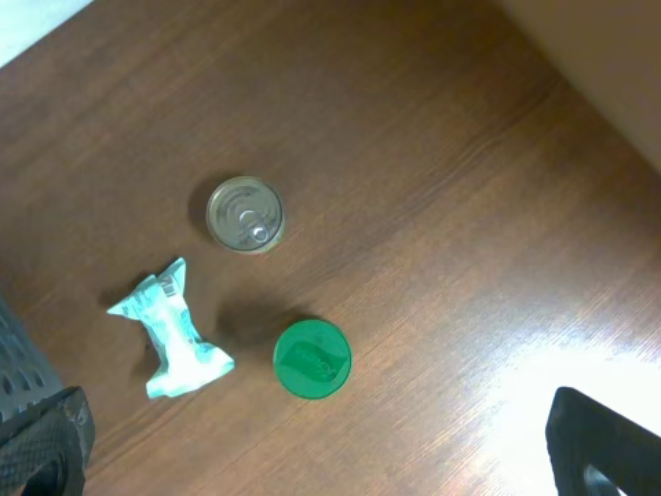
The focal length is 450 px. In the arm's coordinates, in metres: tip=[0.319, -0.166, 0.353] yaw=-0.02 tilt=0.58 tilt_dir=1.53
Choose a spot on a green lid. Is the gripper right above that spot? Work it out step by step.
Green lid: pixel (313, 350)
Spot straight below the gripper: (319, 340)
Offset right in the picture ≈ -0.005 m
Offset up in the picture ≈ -0.008 m
Picture right, in the arm's axes = (cos(yaw), sin(yaw)) = (cos(-0.02), sin(-0.02)) = (1.000, -0.020)
Picture up, in the arm's axes = (-sin(yaw), cos(yaw)) = (0.020, 1.000)
Move = offset right · picture right + offset up · picture up = -0.005 · (1.000, -0.020) + (-0.008) · (0.020, 1.000) = (-0.005, -0.008) m
New position = tip + move = (0.319, -0.166) + (-0.005, -0.008) = (0.314, -0.174) m
Distance to move = √((-0.005)² + (-0.008)²) = 0.009 m
Lined up (within 0.02 m)? 0.009 < 0.02, so yes
